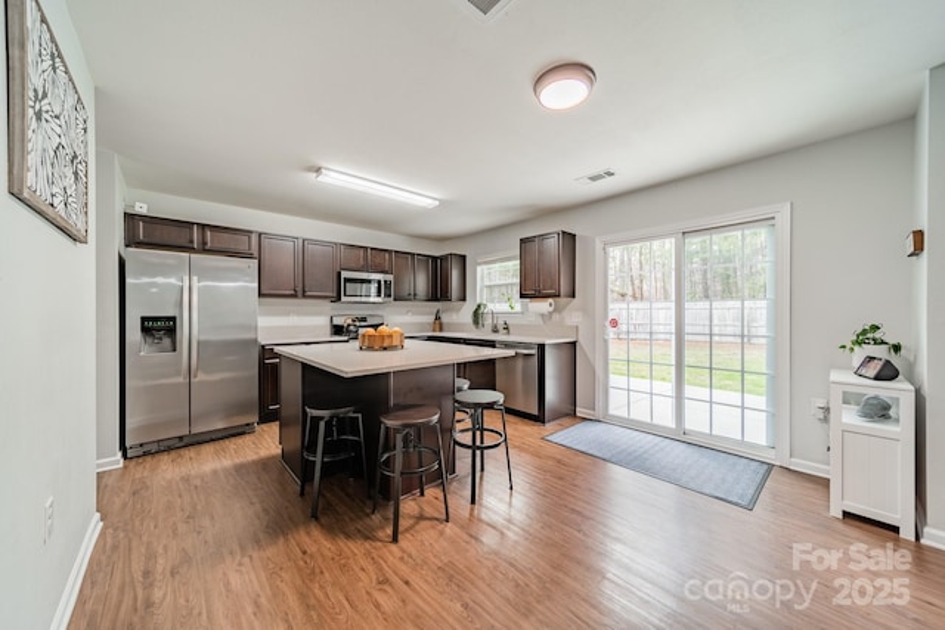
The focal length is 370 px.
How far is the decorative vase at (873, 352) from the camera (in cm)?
247.9
